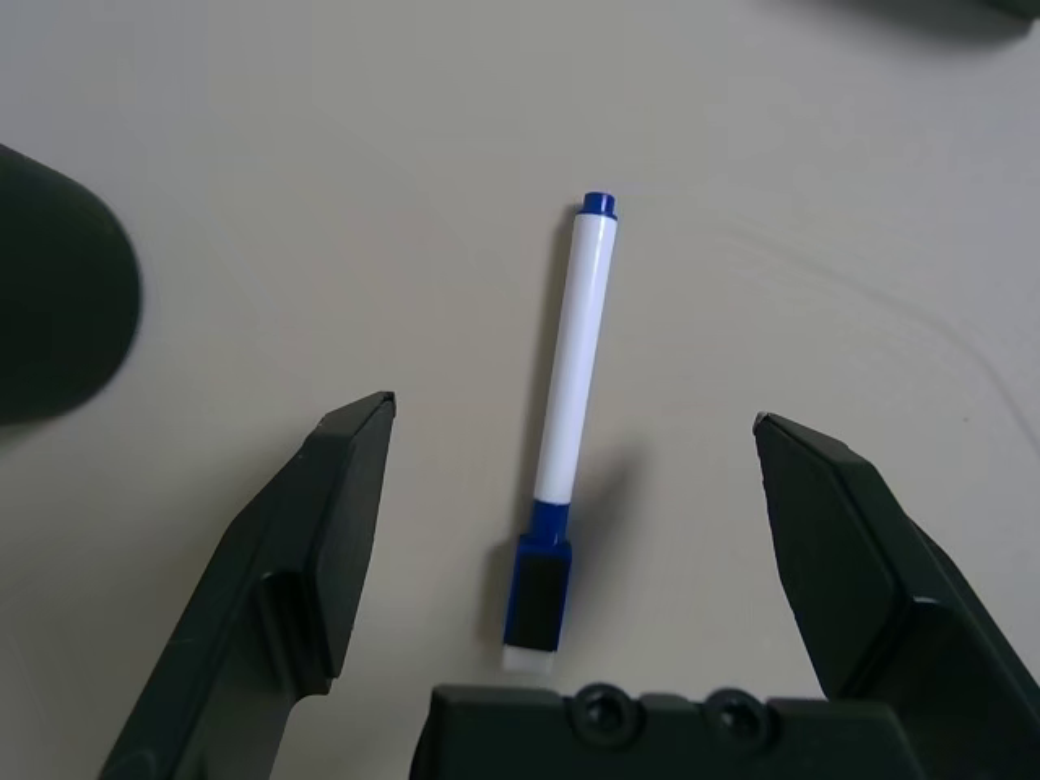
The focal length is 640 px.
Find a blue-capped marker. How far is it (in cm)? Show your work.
Pixel: (540, 572)
Opposite edges: (526, 671), (596, 192)
Span in the image = sqrt((596 - 526)**2 + (671 - 192)**2) = 484 px
True span ~ 12.2 cm
Depth = focal length * true span / span in the image = 640 * 12.2 / 484 = 16.1 cm
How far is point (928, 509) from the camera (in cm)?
16.2
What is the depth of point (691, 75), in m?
0.16
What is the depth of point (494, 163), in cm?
15.7
